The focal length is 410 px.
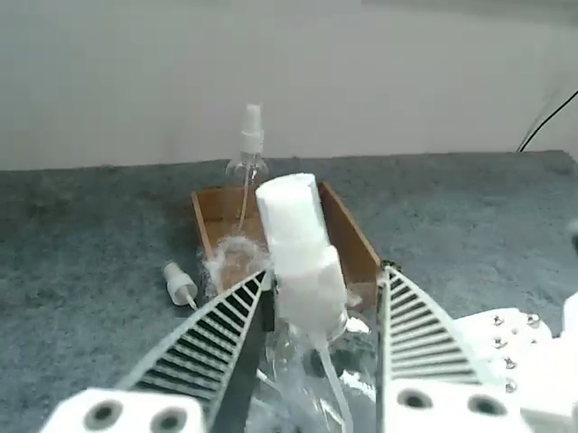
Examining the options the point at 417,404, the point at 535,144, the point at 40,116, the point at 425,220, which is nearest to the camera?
the point at 417,404

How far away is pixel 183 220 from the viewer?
44.4 centimetres

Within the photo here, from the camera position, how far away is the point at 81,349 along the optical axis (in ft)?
1.03

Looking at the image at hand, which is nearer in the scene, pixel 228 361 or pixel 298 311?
pixel 228 361

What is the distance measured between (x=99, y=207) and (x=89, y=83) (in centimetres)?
13.4

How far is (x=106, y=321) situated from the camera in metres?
0.34

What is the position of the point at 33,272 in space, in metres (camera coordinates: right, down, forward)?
(-0.225, 0.051, 0.362)

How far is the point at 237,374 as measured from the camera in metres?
0.10

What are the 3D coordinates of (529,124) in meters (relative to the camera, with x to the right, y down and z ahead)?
(0.394, -0.149, 0.669)

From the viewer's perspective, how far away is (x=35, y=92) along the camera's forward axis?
1.411 ft

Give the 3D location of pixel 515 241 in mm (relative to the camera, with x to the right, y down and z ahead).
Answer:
(276, 32, 499)

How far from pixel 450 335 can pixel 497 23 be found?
57.5 cm

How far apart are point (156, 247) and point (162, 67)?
20.1 centimetres

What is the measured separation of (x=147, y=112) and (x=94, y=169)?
0.311 ft

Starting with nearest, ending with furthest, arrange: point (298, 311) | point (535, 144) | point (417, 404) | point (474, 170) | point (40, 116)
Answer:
point (417, 404), point (298, 311), point (40, 116), point (474, 170), point (535, 144)

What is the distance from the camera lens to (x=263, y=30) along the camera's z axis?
45.7 centimetres

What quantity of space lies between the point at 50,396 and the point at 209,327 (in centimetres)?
25.2

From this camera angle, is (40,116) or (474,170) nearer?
(40,116)

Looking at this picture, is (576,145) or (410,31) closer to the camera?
(410,31)

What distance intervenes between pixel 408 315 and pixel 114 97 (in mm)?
447

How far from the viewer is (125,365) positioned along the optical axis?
30.9cm

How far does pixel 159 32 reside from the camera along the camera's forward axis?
1.406 feet

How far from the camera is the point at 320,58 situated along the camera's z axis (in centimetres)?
49.7
